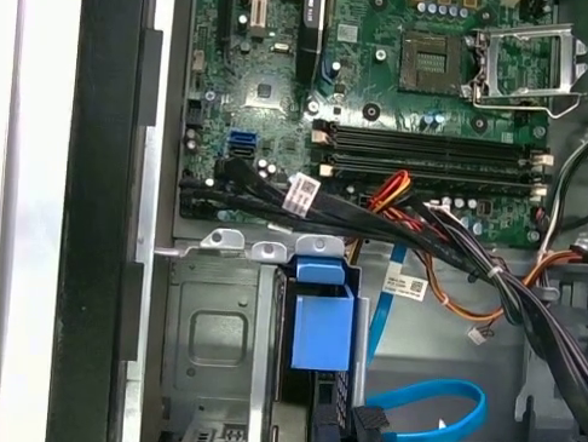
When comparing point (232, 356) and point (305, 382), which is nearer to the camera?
point (305, 382)

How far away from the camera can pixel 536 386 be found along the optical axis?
0.27 m

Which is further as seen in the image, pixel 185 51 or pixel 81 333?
pixel 185 51

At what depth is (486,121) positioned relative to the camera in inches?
12.80

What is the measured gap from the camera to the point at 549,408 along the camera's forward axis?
272mm

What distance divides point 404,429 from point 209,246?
233 millimetres

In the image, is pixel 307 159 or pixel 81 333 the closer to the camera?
pixel 81 333

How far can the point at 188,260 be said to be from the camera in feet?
1.05

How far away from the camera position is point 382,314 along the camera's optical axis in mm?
272

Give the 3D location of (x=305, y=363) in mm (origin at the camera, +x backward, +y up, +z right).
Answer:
(-169, -51, 4)

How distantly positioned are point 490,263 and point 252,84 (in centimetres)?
18.5

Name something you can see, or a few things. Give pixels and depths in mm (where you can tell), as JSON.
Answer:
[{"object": "motherboard", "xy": [415, 69], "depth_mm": 324}, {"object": "blue cable", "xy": [449, 436]}]

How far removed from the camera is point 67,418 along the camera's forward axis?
147 mm

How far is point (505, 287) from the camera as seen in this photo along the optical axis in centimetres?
24.8

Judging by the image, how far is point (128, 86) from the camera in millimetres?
155

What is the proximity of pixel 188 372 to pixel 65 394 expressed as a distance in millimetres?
175

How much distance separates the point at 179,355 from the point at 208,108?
16.2 cm

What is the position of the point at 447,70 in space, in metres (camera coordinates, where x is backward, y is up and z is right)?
(-0.325, 0.101, 0.104)
